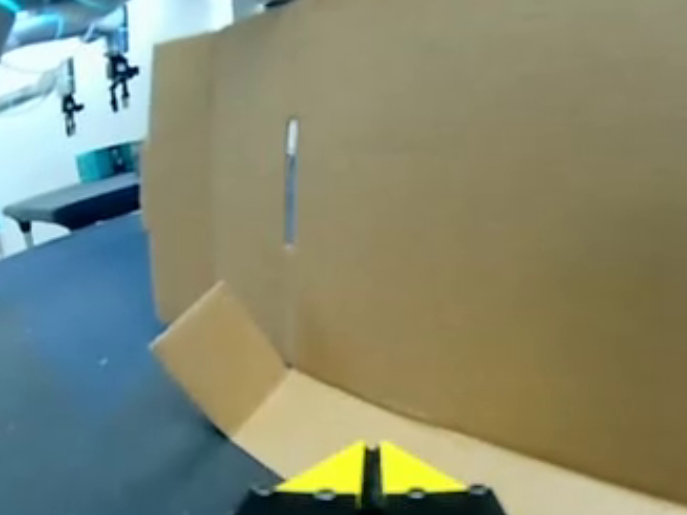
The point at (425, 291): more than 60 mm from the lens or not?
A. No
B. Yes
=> B. Yes
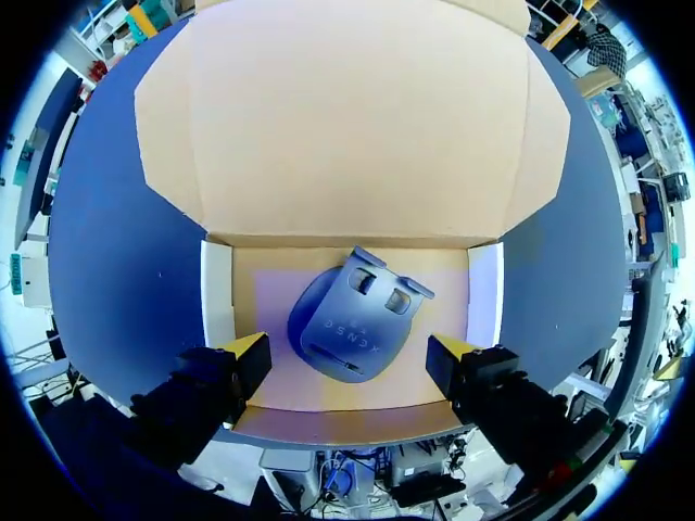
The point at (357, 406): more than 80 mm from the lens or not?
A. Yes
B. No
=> A. Yes
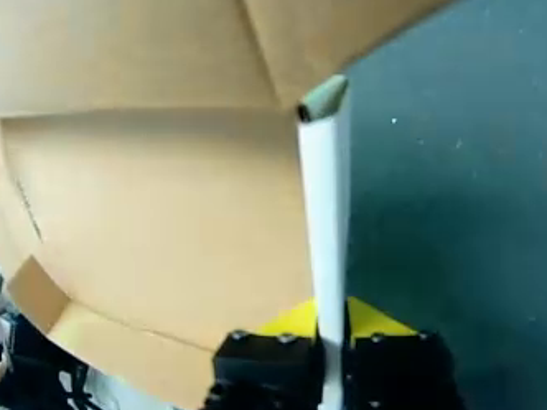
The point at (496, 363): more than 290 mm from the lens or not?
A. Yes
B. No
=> B. No
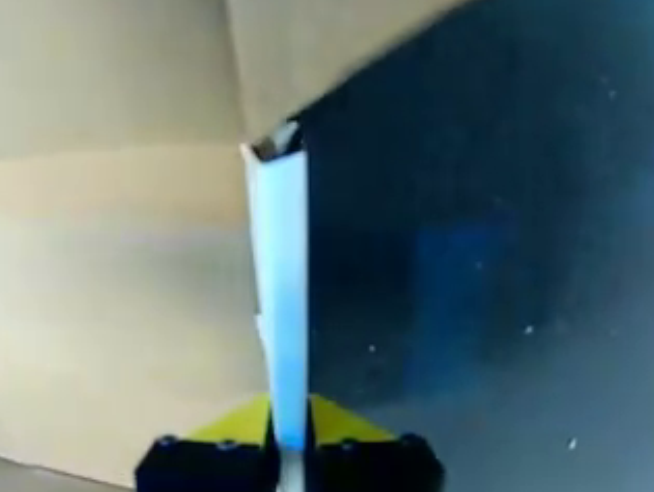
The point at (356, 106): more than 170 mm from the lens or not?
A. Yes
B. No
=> B. No
